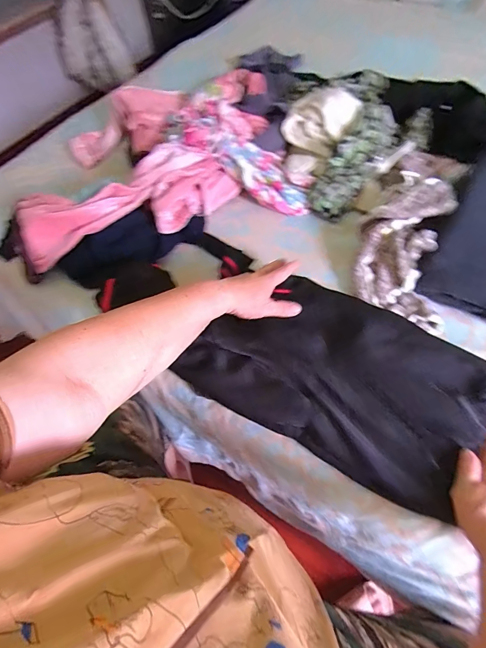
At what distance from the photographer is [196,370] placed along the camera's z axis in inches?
20.45

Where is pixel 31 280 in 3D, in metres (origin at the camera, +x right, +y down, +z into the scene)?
(-0.419, -0.085, 0.698)

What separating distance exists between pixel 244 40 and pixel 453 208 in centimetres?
118.7

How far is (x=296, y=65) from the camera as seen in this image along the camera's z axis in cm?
101.6

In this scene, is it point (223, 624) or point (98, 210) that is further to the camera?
point (98, 210)

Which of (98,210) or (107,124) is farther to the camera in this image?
(107,124)

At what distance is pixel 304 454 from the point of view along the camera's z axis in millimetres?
491

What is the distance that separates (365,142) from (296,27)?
3.158 feet

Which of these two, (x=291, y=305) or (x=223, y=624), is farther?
(x=291, y=305)

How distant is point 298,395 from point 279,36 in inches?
57.30

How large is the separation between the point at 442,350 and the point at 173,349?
1.251ft

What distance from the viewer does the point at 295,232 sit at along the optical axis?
707mm

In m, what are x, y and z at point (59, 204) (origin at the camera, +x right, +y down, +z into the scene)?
(-0.337, -0.219, 0.652)

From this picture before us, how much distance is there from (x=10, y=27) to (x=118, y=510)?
2212 mm

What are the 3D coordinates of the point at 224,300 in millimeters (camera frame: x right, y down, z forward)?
(-25, -31, 474)

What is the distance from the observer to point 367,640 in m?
0.435

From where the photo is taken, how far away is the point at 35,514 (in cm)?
21.1

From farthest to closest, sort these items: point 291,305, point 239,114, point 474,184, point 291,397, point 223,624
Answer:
point 239,114 → point 474,184 → point 291,305 → point 291,397 → point 223,624

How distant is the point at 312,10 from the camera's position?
4.201ft

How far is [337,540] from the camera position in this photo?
1.849ft

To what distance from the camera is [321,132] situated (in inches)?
29.84

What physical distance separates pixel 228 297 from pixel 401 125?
22.98 inches

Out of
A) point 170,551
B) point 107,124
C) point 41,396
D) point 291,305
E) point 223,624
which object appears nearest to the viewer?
point 223,624
